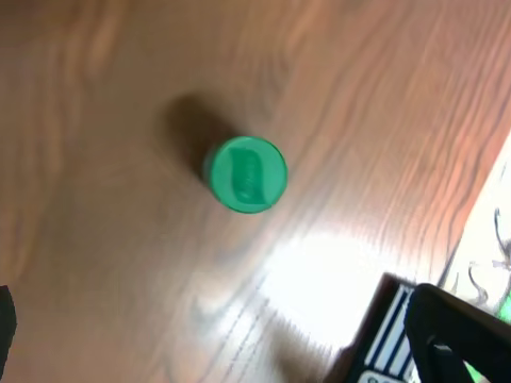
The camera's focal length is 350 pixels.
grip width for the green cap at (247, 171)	2.6 in
